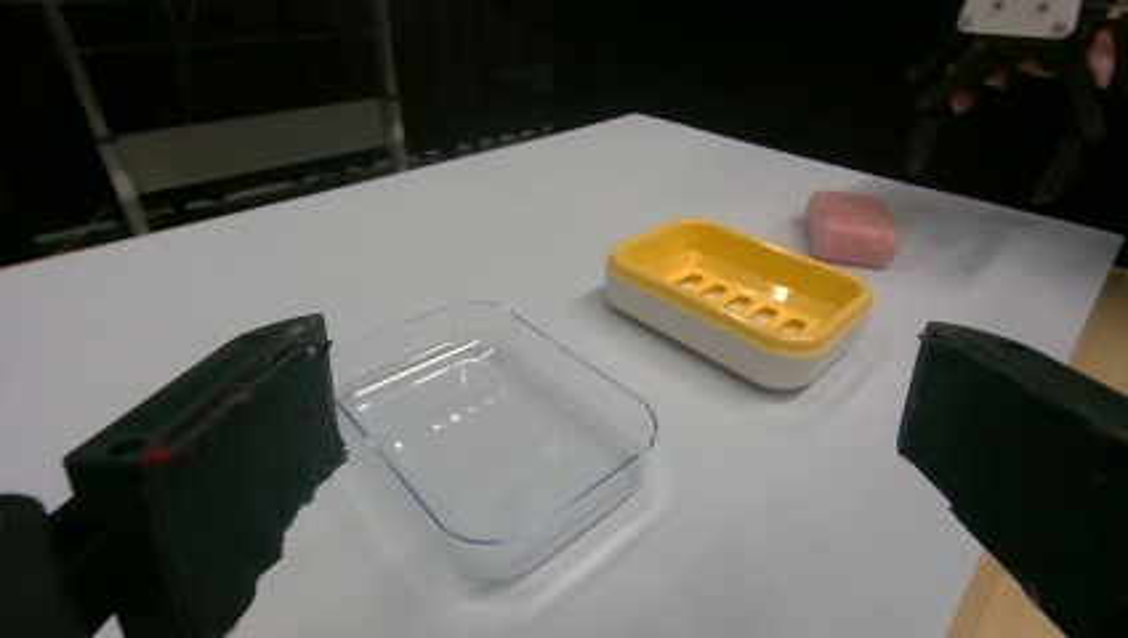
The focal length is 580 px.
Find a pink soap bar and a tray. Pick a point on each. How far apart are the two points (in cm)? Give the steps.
Pink soap bar: at (852, 232), depth ≈ 39.5 cm
Tray: at (512, 434), depth ≈ 25.8 cm
Gap in the image plane ≈ 24.8 cm
Depth gap = 39.5 - 25.8 = 13.7 cm
Total distance = sqrt(gap in the image plane^2 + depth gap^2) = sqrt(24.8^2 + 13.7^2) = 28.3 cm
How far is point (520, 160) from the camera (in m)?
0.58
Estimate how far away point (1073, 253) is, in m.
0.43
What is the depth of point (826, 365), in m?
0.28
